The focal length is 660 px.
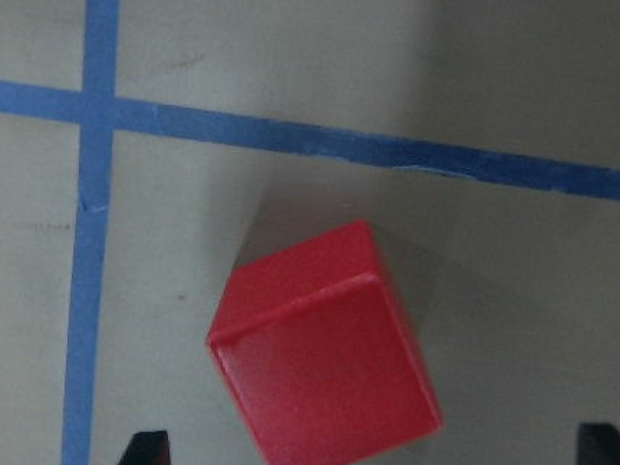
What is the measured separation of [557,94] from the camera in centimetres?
19.2

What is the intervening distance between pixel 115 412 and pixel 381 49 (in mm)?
148

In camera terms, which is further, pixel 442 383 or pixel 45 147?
pixel 442 383

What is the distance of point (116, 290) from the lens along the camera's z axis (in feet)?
0.704

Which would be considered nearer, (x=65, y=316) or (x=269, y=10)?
(x=269, y=10)

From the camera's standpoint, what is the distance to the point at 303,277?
6.94 inches

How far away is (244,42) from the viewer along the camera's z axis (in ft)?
0.622

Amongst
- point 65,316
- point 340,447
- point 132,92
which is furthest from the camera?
point 65,316

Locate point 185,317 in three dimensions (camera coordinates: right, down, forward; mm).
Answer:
(-40, 28, 217)

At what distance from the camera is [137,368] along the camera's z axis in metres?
0.223

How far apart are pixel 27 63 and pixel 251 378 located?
0.367 ft

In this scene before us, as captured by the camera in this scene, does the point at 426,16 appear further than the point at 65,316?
No

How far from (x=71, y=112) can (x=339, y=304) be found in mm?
101

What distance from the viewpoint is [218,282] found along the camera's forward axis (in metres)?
0.213

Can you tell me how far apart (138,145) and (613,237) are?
14.9 cm

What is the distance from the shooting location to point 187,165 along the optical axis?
201mm

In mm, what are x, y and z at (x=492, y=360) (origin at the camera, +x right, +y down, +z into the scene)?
(60, 42, 220)

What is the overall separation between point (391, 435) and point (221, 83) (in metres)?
0.108

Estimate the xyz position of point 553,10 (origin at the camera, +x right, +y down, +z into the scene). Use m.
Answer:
(0.069, -0.063, 0.185)

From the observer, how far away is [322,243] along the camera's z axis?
0.197 meters

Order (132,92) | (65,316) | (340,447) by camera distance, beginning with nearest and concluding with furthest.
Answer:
(340,447), (132,92), (65,316)

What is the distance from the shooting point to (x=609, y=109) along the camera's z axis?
194 mm

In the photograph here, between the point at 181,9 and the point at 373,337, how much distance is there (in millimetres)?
106
